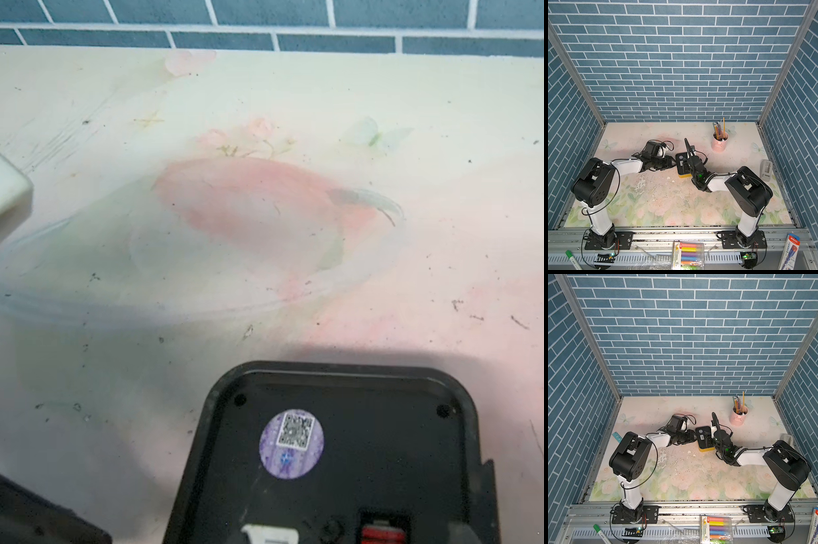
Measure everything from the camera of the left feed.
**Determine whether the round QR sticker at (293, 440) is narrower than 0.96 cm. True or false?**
False.

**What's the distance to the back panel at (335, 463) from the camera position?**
That's 15 cm.

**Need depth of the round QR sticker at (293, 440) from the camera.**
Roughly 16 cm from the viewpoint.

